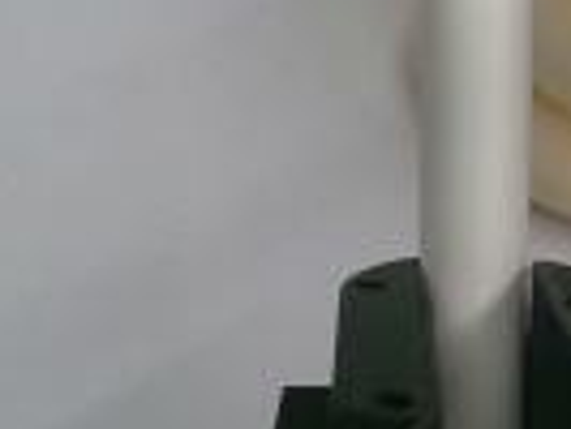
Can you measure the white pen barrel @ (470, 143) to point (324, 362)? About 4.5 inches.
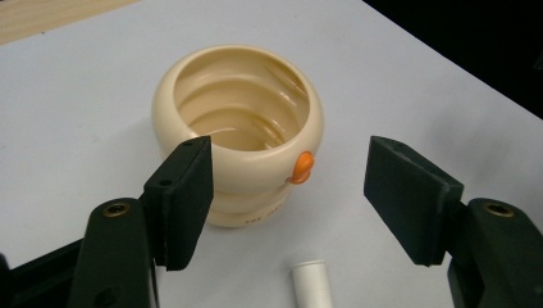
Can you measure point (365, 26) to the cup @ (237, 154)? About 14.1 inches.
